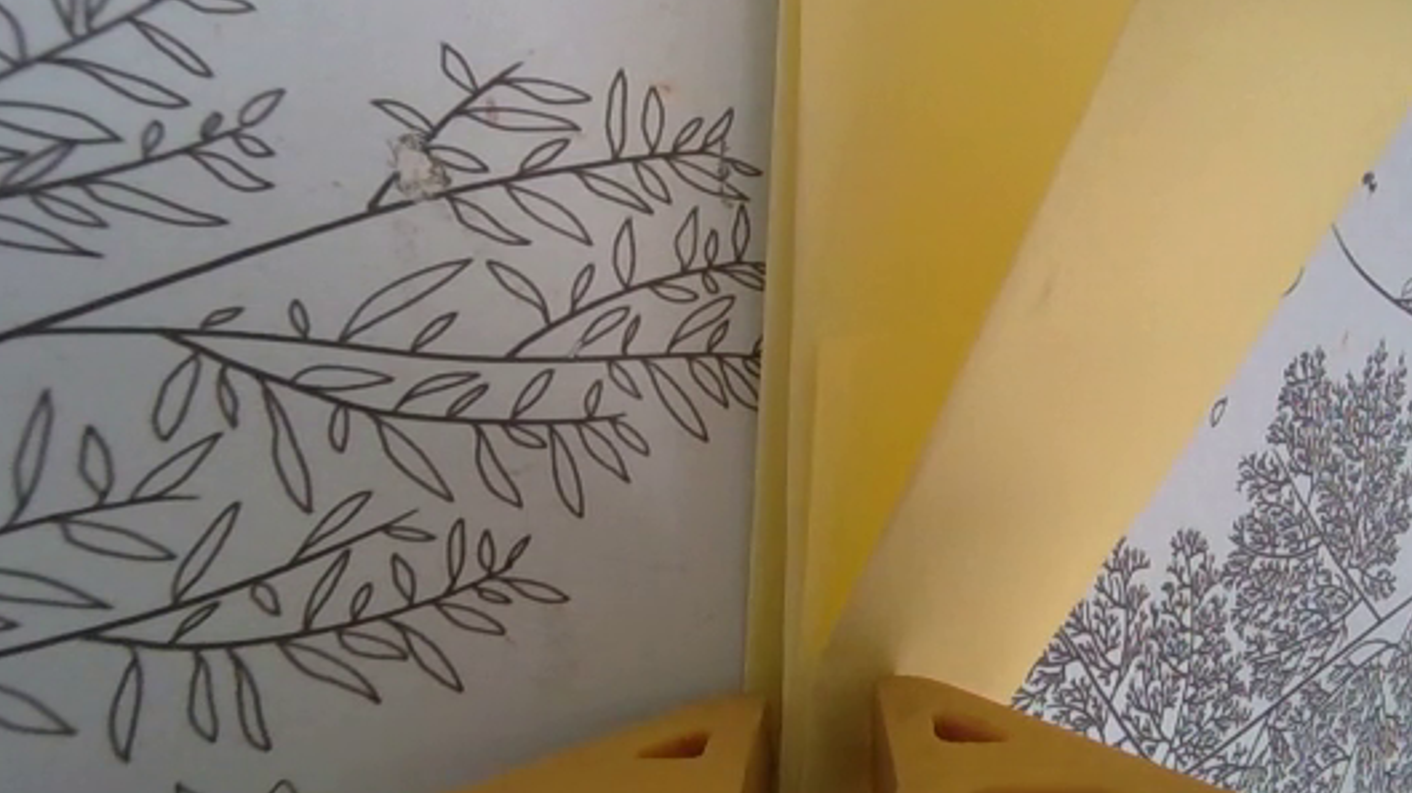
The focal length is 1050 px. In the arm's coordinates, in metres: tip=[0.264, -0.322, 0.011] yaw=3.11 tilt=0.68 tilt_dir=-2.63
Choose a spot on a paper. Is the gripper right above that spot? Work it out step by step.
Paper: pixel (1023, 102)
Spot straight below the gripper: (818, 733)
Offset right in the picture ≈ 0.024 m
Offset up in the picture ≈ 0.057 m
Picture right, in the arm's axes = (cos(yaw), sin(yaw)) = (cos(3.11), sin(3.11)) = (-1.000, 0.032)
Picture up, in the arm's axes = (-sin(yaw), cos(yaw)) = (-0.032, -1.000)
Move = offset right × picture right + offset up × picture up = 0.024 × (-1.000, 0.032) + 0.057 × (-0.032, -1.000) = (-0.026, -0.056) m
New position = tip + move = (0.264, -0.322) + (-0.026, -0.056) = (0.238, -0.378) m
Distance to move = √((-0.026)² + (-0.056)²) = 0.062 m
Lined up (within 0.02 m)? 0.062 ≥ 0.02, so no
